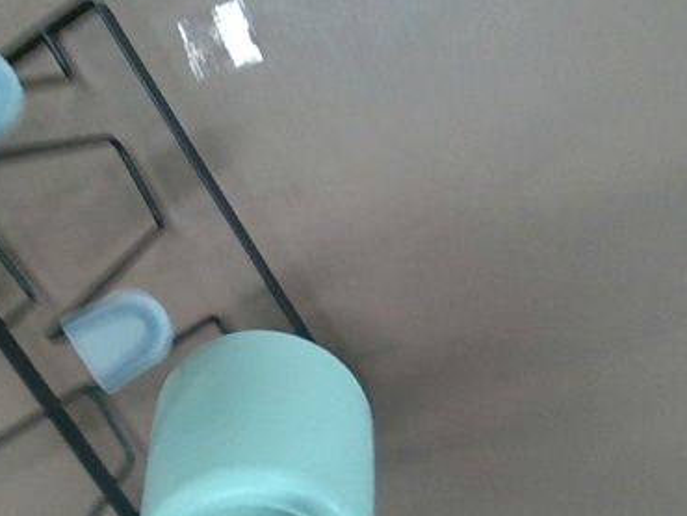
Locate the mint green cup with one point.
x=259, y=503
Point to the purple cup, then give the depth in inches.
Purple cup not found
